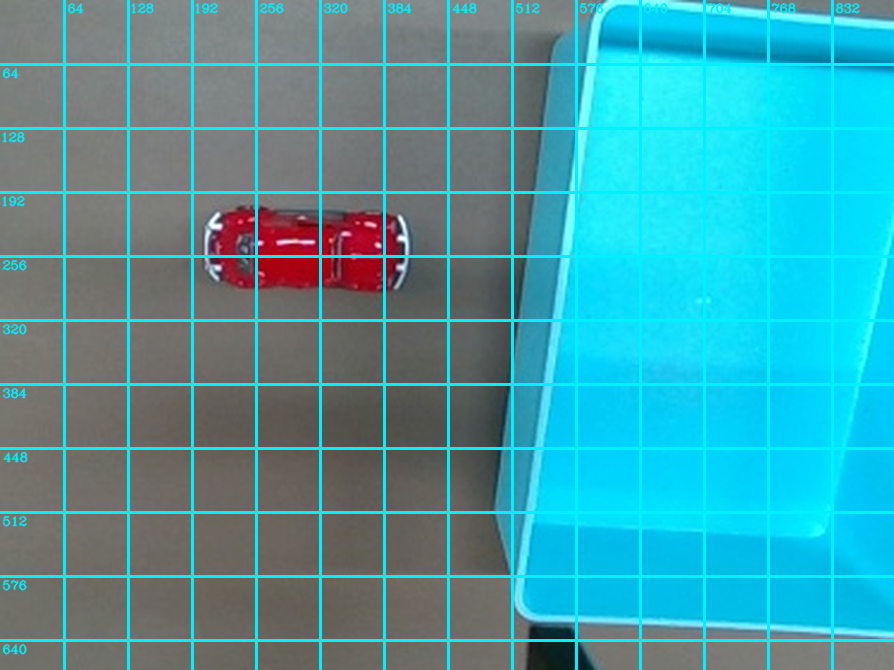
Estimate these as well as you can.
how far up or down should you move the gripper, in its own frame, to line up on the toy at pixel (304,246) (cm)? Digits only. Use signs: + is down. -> -5.7
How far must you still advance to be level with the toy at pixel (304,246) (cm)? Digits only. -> 33.9
